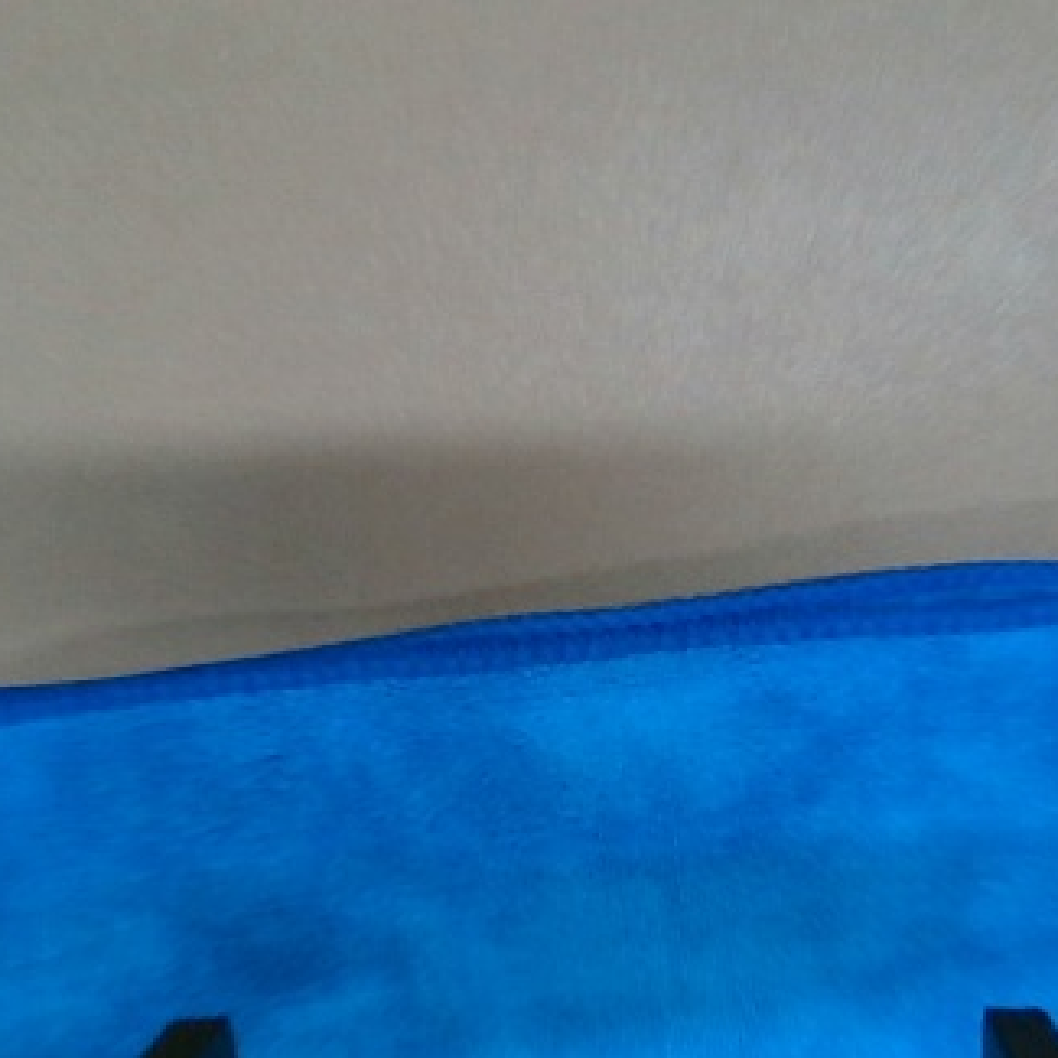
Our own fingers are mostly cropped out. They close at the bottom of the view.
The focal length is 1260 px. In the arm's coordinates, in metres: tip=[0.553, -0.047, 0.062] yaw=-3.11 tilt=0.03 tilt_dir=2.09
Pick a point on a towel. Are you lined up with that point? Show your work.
Towel: pixel (603, 929)
Going straight down, the gripper lands at: (624, 877)
Offset right in the picture ≈ -0.004 m
Offset up in the picture ≈ -0.009 m
Picture right, in the arm's axes = (cos(yaw), sin(yaw)) = (cos(-3.11), sin(-3.11)) = (-1.000, -0.032)
Picture up, in the arm's axes = (-sin(yaw), cos(yaw)) = (0.032, -1.000)
Move = offset right · picture right + offset up · picture up = -0.004 · (-1.000, -0.032) + (-0.009) · (0.032, -1.000) = (0.004, 0.009) m
New position = tip + move = (0.553, -0.047) + (0.004, 0.009) = (0.557, -0.038) m
Length of the move = √(0.004² + 0.009²) = 0.010 m
Lined up (within 0.02 m)? 0.010 < 0.02, so yes
